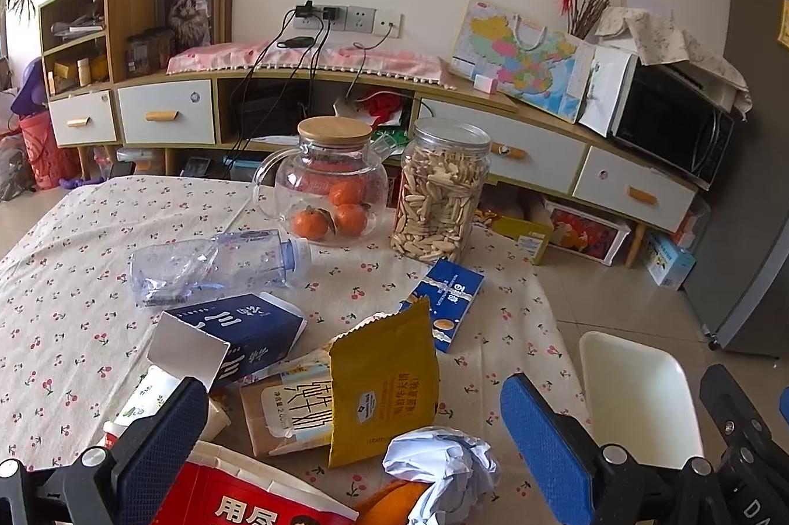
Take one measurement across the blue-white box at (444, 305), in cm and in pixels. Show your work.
Actual size ~ 5.6 cm
Opposite edges: (414, 289), (464, 315)
Apparent size = sqrt((464 - 414)**2 + (315 - 289)**2) = 56 px
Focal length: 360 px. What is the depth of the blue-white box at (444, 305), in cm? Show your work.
Distance from the camera = focal length * actual size / apparent size = 360 * 5.6 / 56 = 36.0 cm
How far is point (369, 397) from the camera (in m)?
0.201
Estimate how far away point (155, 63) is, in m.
0.908
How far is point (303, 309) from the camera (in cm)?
34.6
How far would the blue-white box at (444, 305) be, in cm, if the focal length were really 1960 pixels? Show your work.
Distance from the camera = focal length * actual size / apparent size = 1960 * 5.6 / 56 = 196.0 cm
